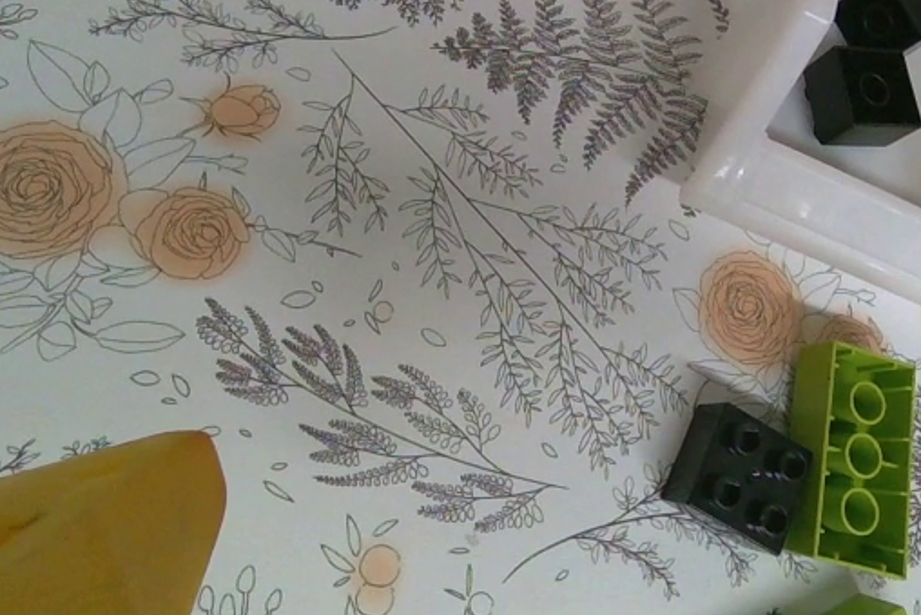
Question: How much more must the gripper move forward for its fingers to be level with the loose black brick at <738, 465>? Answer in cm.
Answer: 8.1 cm

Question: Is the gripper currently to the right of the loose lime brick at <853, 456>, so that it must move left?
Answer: no

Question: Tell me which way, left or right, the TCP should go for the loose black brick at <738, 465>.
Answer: right

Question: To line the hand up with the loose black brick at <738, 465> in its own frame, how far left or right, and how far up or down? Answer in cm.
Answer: 5.0 cm right, then 8.5 cm down

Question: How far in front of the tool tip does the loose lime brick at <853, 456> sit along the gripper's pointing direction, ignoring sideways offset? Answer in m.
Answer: 0.096 m

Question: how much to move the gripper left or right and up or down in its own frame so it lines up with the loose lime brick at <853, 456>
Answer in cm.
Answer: 9.1 cm right, then 9.8 cm down

